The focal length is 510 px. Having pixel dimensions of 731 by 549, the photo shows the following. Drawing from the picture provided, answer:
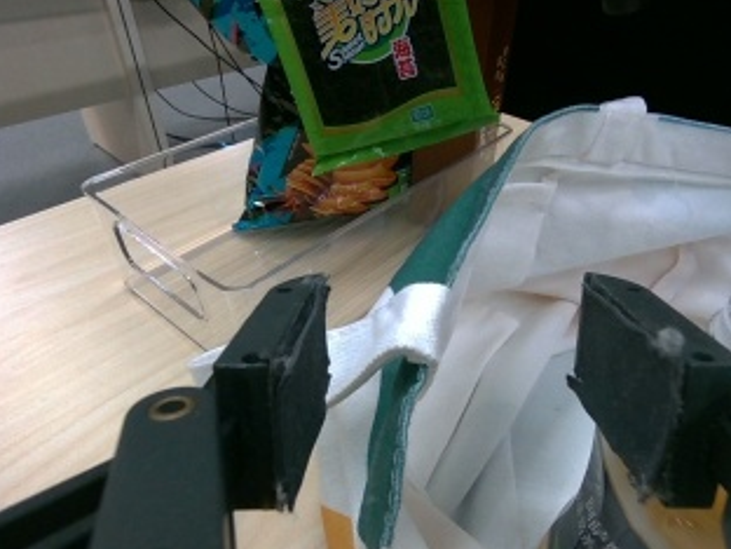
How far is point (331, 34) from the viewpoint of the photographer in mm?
277

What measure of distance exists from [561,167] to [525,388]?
12.0 cm

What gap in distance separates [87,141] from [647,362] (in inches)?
89.67

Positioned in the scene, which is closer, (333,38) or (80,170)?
(333,38)

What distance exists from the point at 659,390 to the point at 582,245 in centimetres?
20.9

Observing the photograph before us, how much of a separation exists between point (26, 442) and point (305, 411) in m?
0.244

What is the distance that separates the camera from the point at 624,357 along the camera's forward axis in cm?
8.3

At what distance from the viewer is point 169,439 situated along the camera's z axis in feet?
0.207

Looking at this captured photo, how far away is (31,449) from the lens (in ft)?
0.860

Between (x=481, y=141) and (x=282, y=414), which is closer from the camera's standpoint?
(x=282, y=414)

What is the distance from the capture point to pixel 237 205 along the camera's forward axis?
0.437m

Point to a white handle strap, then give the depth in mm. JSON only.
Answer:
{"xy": [392, 334], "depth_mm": 125}

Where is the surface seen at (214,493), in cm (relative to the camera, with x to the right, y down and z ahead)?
(-1.6, 2.3, 5.5)

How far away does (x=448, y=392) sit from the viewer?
0.270 m

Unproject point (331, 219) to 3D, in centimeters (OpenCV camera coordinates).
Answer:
(-2.6, -4.4, 41.2)

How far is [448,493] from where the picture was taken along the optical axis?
0.759 ft

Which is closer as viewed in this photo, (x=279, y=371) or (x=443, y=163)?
(x=279, y=371)

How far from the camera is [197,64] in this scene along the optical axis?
1.580 m
